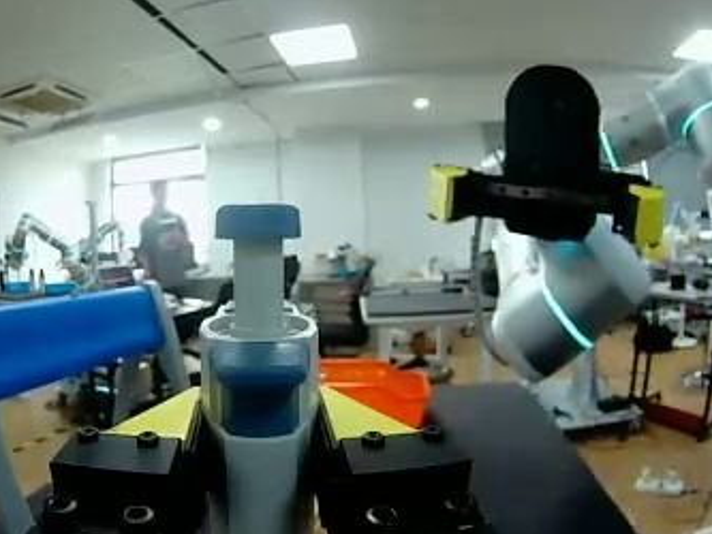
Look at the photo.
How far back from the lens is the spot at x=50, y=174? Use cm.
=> 486.4 cm.
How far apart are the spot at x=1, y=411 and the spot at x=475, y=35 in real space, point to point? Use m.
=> 4.461 m.
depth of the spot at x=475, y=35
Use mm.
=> 3247 mm.
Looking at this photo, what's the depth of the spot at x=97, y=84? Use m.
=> 3.366 m.
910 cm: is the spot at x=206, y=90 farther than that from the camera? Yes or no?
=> No.
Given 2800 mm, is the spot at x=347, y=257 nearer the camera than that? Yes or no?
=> No.
